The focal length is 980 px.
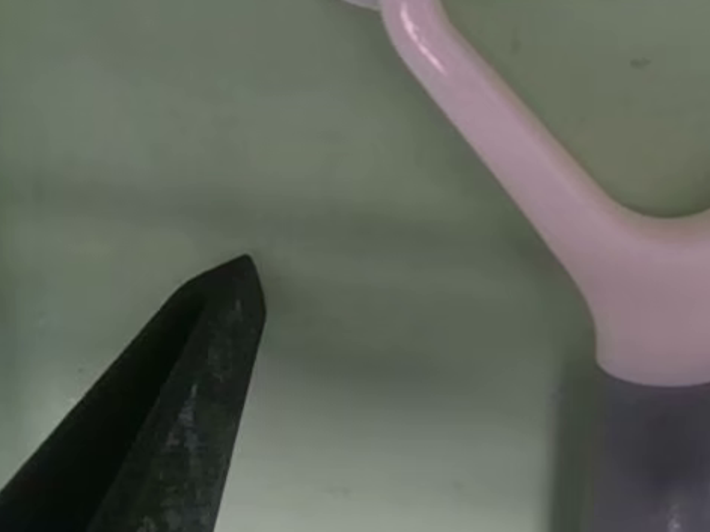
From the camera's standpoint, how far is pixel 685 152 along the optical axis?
0.114 m

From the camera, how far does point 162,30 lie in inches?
4.80

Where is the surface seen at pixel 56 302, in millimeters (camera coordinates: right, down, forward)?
(-38, 5, 137)

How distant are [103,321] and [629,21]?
78 millimetres

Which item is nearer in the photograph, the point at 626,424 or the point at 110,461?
the point at 110,461

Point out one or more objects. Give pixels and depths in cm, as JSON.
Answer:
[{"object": "peeler", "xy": [659, 412], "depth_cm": 11.2}]

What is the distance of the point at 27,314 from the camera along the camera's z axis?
0.139 m

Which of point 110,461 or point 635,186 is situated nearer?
point 110,461

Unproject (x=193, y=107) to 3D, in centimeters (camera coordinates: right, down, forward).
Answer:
(-1.8, -1.9, 12.4)

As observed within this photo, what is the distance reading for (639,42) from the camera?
111mm

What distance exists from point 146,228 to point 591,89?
2.31 inches

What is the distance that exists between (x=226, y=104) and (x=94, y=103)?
0.016 metres

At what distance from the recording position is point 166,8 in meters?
0.121

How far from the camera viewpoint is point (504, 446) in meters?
0.133

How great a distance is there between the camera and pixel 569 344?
12.6 centimetres

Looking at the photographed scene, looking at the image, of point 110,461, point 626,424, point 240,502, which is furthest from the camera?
point 240,502

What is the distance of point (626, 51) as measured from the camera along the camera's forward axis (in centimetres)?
11.1
